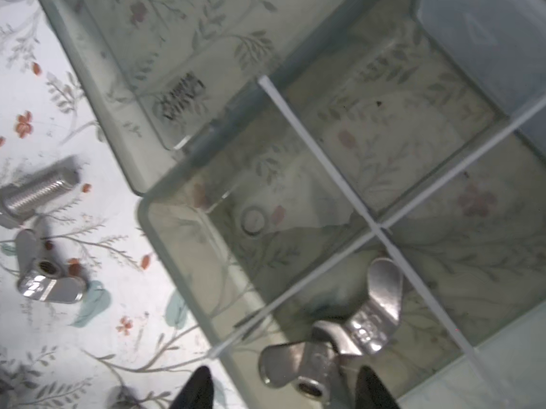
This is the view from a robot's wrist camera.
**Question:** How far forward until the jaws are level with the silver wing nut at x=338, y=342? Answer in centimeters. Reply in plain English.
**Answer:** The fingertips would draw level with the silver wing nut at x=338, y=342 after a forward move of 4 cm.

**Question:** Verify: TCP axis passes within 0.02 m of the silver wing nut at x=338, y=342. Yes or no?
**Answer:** no

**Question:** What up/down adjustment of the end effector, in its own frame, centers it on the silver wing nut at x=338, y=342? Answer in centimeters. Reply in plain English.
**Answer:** The up/down move of the end effector in its own frame that lines it up with the silver wing nut at x=338, y=342 is 3 cm down.

